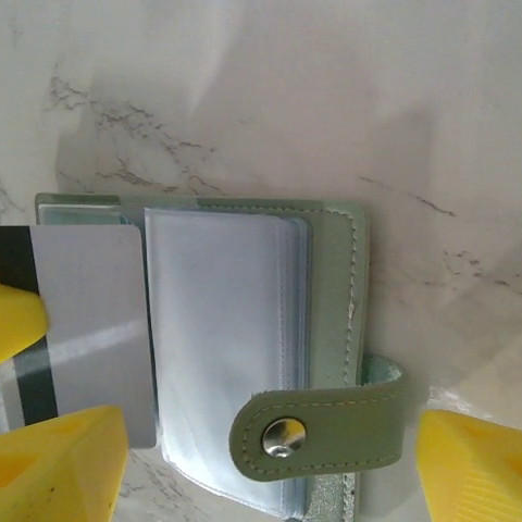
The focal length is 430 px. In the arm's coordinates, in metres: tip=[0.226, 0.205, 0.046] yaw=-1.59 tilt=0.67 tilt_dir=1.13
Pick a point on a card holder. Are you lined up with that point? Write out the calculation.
Card holder: pixel (333, 272)
Going straight down, the gripper lands at: (271, 429)
Error right in the image ≈ -0.004 m
Error up in the image ≈ 0.029 m
Image right, in the arm's axes = (cos(yaw), sin(yaw)) = (cos(-1.59), sin(-1.59)) = (-0.019, -1.000)
Image up, in the arm's axes = (-sin(yaw), cos(yaw)) = (1.000, -0.019)
Move = error right · image right + error up · image up = -0.004 · (-0.019, -1.000) + 0.029 · (1.000, -0.019) = (0.029, 0.003) m
Target = tip + move = (0.226, 0.205) + (0.029, 0.003) = (0.255, 0.208) m
Distance to move = √(0.029² + 0.003²) = 0.029 m
Lined up (within 0.02 m)? 0.029 ≥ 0.02, so no
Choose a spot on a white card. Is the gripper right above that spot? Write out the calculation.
White card: pixel (96, 317)
Going straight down, the gripper lands at: (271, 429)
Error right in the image ≈ -0.082 m
Error up in the image ≈ 0.008 m
Image right, in the arm's axes = (cos(yaw), sin(yaw)) = (cos(-1.59), sin(-1.59)) = (-0.019, -1.000)
Image up, in the arm's axes = (-sin(yaw), cos(yaw)) = (1.000, -0.019)
Move = error right · image right + error up · image up = -0.082 · (-0.019, -1.000) + 0.008 · (1.000, -0.019) = (0.010, 0.082) m
Target = tip + move = (0.226, 0.205) + (0.010, 0.082) = (0.236, 0.287) m
Distance to move = √(0.010² + 0.082²) = 0.083 m
Lined up (within 0.02 m)? 0.083 ≥ 0.02, so no
